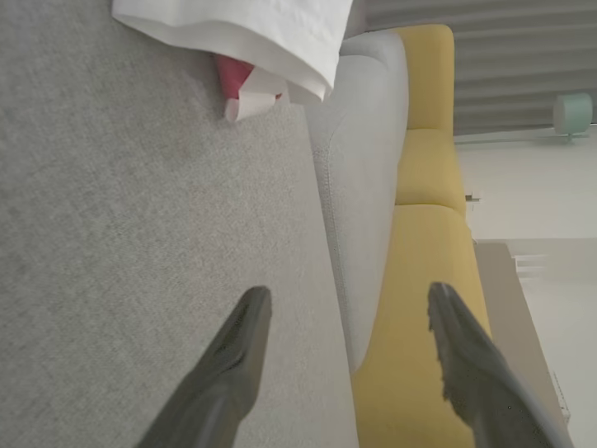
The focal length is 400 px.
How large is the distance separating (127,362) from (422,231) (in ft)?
4.902

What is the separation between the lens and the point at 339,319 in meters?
0.510

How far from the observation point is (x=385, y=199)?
1102 mm

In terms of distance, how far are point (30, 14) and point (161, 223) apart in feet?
0.265

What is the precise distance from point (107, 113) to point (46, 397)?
0.098m

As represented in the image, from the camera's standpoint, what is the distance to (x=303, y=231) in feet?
1.149

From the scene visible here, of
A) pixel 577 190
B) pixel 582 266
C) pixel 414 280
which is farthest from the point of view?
pixel 577 190

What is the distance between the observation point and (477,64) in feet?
11.174

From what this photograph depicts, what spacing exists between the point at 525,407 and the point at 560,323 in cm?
208.3

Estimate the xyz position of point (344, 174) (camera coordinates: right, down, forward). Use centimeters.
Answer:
(8.0, -8.6, 70.8)

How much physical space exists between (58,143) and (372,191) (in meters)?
0.805

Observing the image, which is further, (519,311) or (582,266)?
(582,266)

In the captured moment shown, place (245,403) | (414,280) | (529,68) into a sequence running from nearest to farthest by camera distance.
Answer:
(245,403), (414,280), (529,68)

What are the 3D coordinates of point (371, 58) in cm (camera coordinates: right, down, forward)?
(27.1, -61.1, 152.0)

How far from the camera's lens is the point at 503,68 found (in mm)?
3355

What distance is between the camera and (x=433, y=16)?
3346 millimetres

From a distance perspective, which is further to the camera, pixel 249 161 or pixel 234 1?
pixel 249 161

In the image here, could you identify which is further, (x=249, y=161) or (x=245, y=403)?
(x=249, y=161)

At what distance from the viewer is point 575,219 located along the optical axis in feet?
6.659

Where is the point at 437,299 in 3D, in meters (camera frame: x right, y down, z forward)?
(0.034, 0.018, 0.094)

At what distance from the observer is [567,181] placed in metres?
2.479

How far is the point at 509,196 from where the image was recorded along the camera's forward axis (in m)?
2.386

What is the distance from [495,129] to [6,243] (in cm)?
403.7
